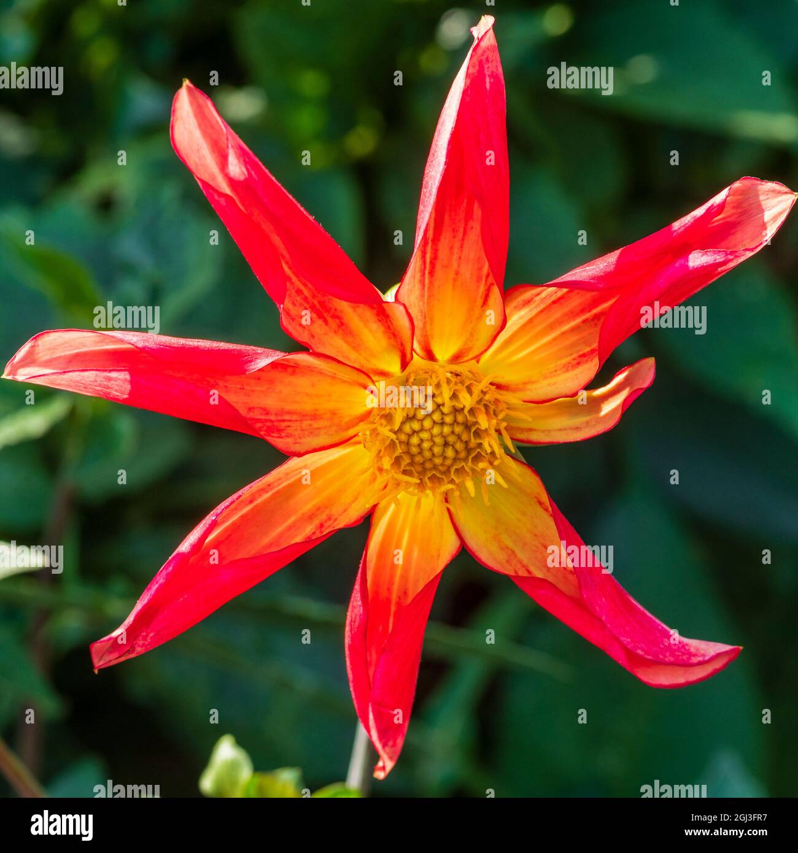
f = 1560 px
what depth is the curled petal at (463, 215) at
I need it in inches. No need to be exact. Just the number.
9

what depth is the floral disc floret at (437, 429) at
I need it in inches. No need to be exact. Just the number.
10

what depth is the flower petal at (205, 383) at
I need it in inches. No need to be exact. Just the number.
9

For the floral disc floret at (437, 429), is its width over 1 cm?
yes

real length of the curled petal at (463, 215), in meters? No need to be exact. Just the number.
0.05

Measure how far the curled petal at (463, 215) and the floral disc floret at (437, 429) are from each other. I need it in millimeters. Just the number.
40

